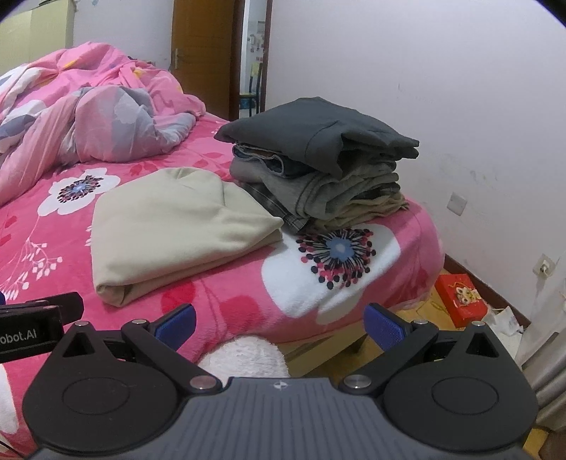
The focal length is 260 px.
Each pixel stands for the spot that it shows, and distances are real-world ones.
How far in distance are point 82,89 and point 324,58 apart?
135.5 cm

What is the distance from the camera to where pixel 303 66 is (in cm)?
149.8

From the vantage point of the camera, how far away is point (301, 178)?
13.87 inches

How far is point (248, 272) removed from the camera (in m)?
0.33

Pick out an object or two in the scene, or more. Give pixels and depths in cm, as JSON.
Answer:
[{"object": "brown door", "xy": [201, 53], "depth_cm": 192.3}, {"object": "folded cream garment", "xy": [176, 230], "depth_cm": 31.7}, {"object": "white wall", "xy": [424, 88], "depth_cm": 92.4}, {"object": "pink flowered bed", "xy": [247, 301], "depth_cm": 29.6}, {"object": "red box", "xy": [460, 297], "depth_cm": 90.9}]

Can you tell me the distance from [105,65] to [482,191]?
176.9cm

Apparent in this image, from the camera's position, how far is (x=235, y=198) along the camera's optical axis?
38.5 cm

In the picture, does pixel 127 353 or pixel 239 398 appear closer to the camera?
pixel 239 398

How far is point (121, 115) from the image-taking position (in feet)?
1.89

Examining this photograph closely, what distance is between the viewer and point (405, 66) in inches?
37.20

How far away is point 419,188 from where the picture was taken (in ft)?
3.79

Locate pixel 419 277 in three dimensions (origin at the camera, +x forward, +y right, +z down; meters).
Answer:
(0.473, 0.276, 0.065)

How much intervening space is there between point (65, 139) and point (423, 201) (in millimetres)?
1495

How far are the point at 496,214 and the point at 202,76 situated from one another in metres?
2.57

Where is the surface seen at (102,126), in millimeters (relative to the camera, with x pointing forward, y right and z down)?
(576, -516, -340)

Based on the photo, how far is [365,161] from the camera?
37.5 centimetres

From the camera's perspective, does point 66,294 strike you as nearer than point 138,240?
Yes

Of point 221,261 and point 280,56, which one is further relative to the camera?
point 280,56
